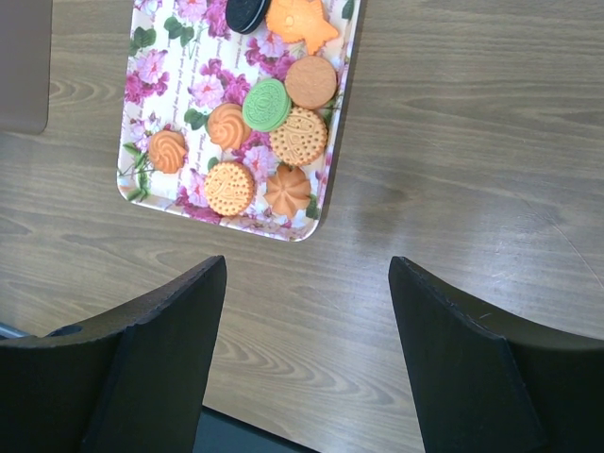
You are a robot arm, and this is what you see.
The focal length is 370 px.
### For someone standing in front of the camera and facing it, is the flower-printed rectangular tray at (x=192, y=65) to their left or right?
right

### Reading the image line by line, starting at the top like a page of text, which of the black cookie at (x=246, y=14) or the orange swirl cookie at (x=229, y=131) comes later?
the orange swirl cookie

